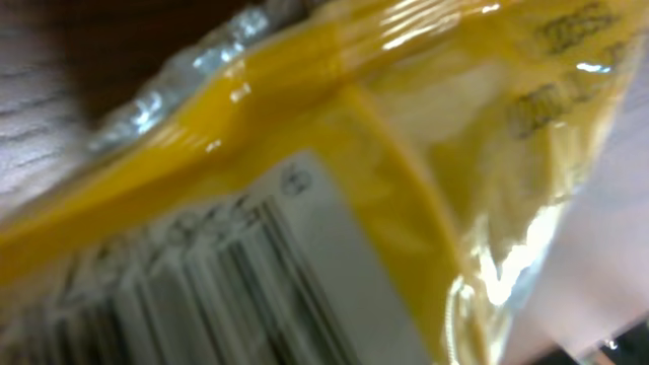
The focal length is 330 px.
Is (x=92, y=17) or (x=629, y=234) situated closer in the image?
(x=92, y=17)

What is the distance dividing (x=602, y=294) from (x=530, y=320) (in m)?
0.084

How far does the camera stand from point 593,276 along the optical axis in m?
0.227

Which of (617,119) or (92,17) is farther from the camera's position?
(617,119)

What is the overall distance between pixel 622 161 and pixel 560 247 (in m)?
0.054

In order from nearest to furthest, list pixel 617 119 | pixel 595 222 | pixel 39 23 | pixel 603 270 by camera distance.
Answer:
pixel 39 23 < pixel 617 119 < pixel 595 222 < pixel 603 270

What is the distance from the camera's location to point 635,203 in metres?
0.193

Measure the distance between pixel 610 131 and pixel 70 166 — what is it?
0.197m

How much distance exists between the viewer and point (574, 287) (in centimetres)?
22.5

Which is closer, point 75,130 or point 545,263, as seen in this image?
point 75,130

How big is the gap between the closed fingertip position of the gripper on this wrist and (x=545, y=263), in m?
0.158

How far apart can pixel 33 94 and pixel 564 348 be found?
39.2 centimetres

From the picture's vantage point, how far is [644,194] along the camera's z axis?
191 millimetres

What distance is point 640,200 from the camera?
19.3cm

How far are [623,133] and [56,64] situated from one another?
20.6 centimetres

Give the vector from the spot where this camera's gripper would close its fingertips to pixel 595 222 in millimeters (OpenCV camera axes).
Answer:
(156, -11, 90)

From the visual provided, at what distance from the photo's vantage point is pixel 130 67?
2.60 inches

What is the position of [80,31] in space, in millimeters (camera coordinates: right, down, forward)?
(-45, -28, 60)

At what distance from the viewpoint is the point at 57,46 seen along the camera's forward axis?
60mm

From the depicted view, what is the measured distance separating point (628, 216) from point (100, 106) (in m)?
0.269

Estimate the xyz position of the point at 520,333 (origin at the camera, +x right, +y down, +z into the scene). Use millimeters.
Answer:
(139, 106, 228)

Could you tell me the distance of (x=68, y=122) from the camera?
6.6 centimetres

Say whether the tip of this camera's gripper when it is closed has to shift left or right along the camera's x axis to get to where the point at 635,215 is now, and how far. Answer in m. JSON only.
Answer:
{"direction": "right", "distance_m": 0.194}

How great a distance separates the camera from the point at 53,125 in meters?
0.065

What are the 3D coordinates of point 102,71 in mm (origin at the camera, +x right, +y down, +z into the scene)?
(-43, -22, 65)

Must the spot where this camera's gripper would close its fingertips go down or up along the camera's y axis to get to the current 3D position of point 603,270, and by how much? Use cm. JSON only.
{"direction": "down", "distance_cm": 2.8}

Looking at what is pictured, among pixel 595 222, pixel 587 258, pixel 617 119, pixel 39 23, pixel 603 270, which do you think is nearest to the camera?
pixel 39 23
